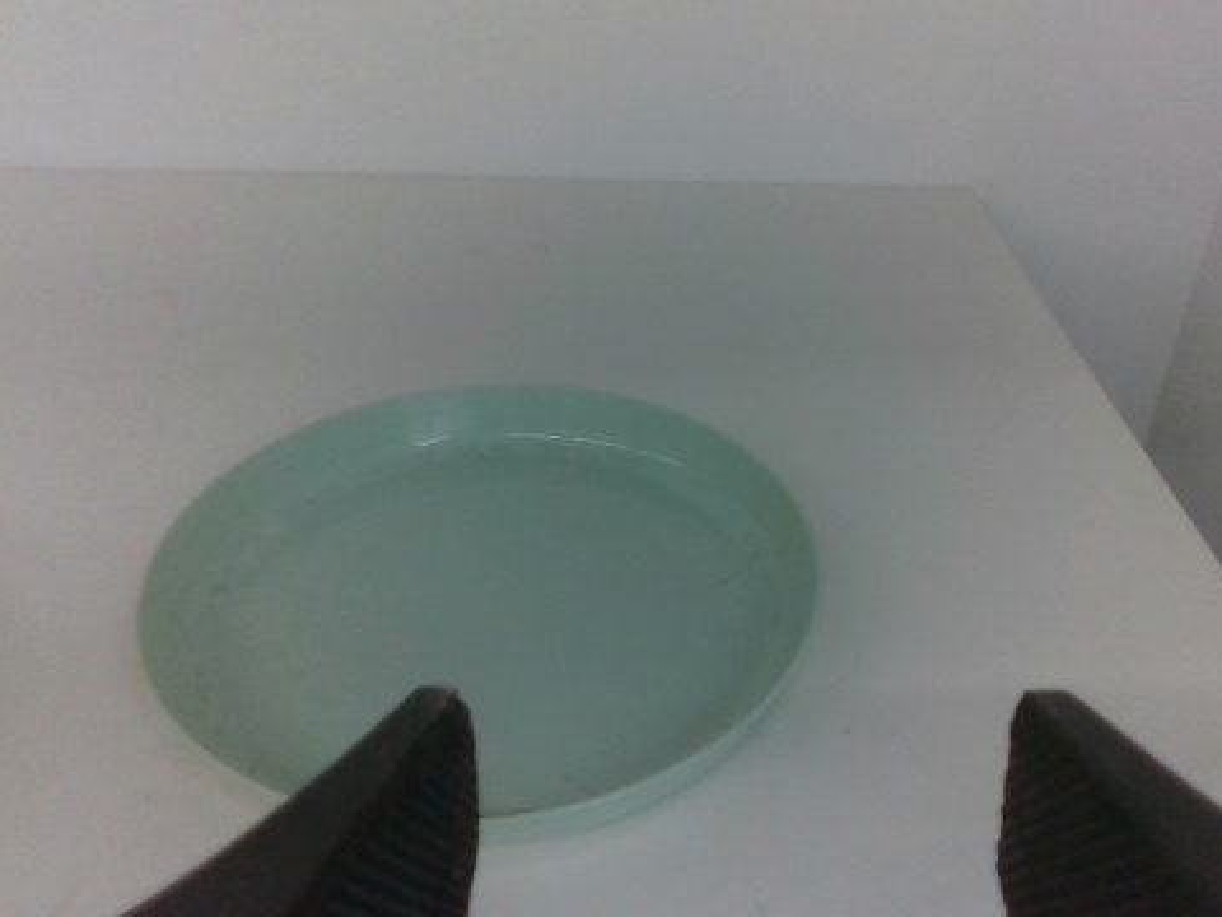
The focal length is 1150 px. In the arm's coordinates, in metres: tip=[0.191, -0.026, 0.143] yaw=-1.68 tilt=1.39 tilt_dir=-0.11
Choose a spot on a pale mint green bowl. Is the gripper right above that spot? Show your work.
Pale mint green bowl: pixel (479, 592)
Going straight down, the gripper lands: below the picture
Error right in the picture ≈ -0.066 m
Error up in the picture ≈ 0.188 m
Picture right, in the arm's axes = (cos(yaw), sin(yaw)) = (cos(-1.68), sin(-1.68)) = (-0.109, -0.994)
Picture up, in the arm's axes = (-sin(yaw), cos(yaw)) = (0.994, -0.109)
Move = error right · picture right + error up · picture up = -0.066 · (-0.109, -0.994) + 0.188 · (0.994, -0.109) = (0.194, 0.045) m
Goal = tip + move = (0.191, -0.026) + (0.194, 0.045) = (0.385, 0.019) m
Distance to move = √(0.194² + 0.045²) = 0.199 m
Lined up (within 0.02 m)? 0.199 ≥ 0.02, so no
